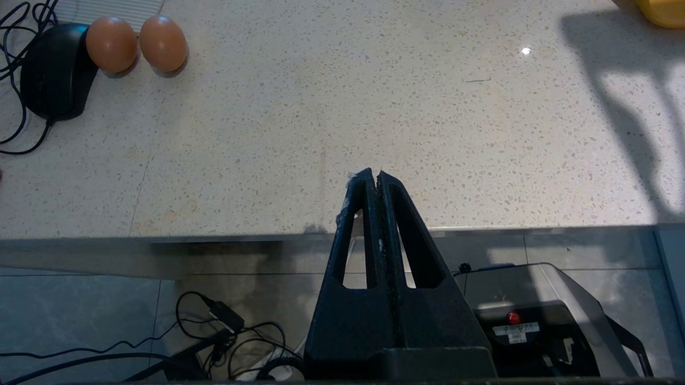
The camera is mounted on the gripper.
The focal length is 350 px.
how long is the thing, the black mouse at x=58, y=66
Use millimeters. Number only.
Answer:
107
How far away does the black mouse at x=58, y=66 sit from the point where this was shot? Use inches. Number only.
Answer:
14.5
